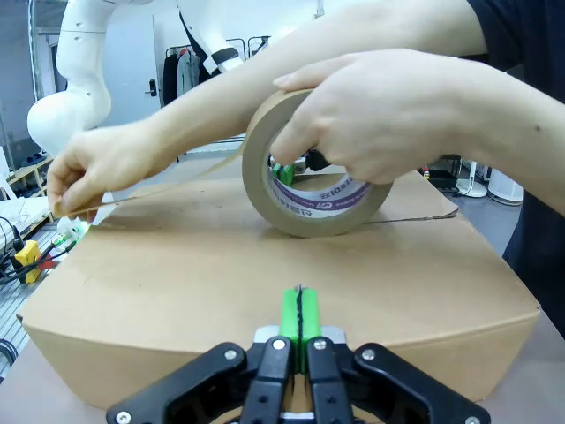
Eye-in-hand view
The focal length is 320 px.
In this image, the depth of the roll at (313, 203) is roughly 25.5 centimetres.
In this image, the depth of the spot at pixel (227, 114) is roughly 26.1 centimetres.
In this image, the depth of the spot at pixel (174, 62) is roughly 321.9 centimetres.
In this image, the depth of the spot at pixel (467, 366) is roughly 15.3 centimetres.
